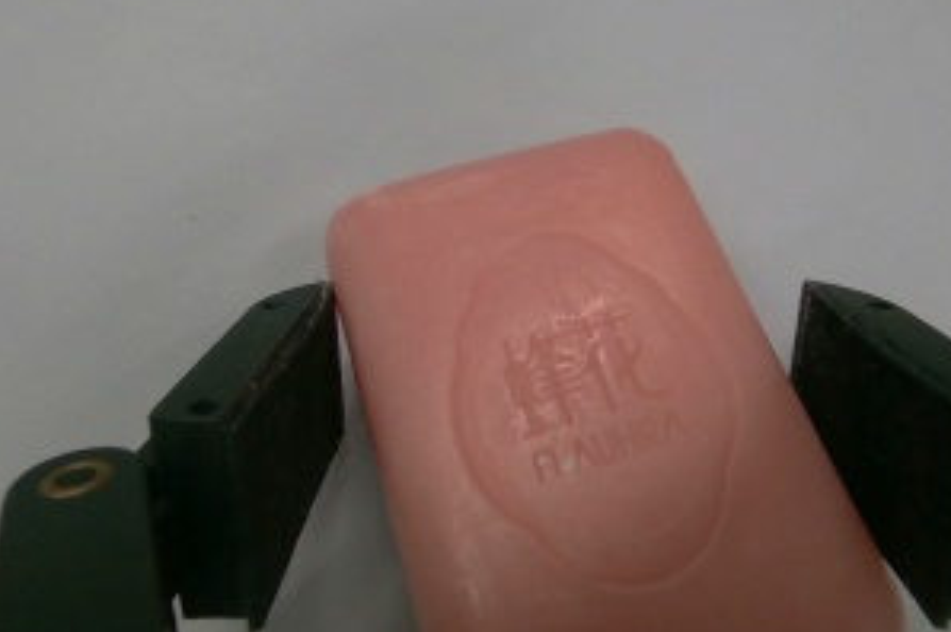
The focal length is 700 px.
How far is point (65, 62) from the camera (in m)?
0.141
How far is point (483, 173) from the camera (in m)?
0.101
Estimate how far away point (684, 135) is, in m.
0.135
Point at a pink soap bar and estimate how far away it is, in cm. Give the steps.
Position in the image: (630, 531)
Endpoints: (383, 486), (790, 388)
Apparent span = √((790 − 383)² + (486 − 388)²) = 419 px
Physical span ≈ 5.0 cm
Distance from the camera = focal length × physical span / apparent span = 700 × 5.0 / 419 = 8.4 cm
